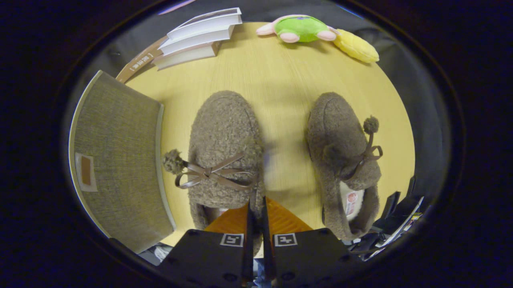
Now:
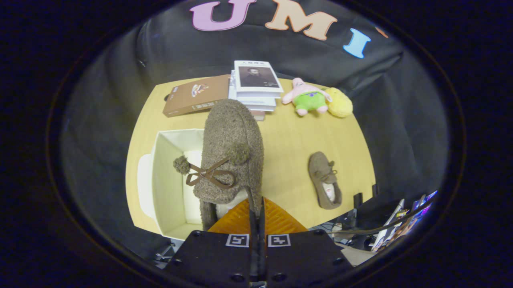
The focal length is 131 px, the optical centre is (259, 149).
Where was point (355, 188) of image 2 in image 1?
[392, 187]
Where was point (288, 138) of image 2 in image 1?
[260, 76]
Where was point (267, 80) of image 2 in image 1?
[224, 13]
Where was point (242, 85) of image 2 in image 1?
[184, 26]
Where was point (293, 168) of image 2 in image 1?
[265, 137]
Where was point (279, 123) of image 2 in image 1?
[246, 56]
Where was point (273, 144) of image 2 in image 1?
[223, 88]
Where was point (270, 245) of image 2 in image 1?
on the gripper
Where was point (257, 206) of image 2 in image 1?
on the gripper
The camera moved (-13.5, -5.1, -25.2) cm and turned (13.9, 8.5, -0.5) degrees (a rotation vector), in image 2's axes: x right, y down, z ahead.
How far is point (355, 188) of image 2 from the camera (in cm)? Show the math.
In image 1: (392, 187)
Lens distortion: too large to triangulate
Estimated depth ~ 43.9 cm
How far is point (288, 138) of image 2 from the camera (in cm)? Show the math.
In image 1: (260, 76)
Lens distortion: too large to triangulate
Estimated depth ~ 47.7 cm
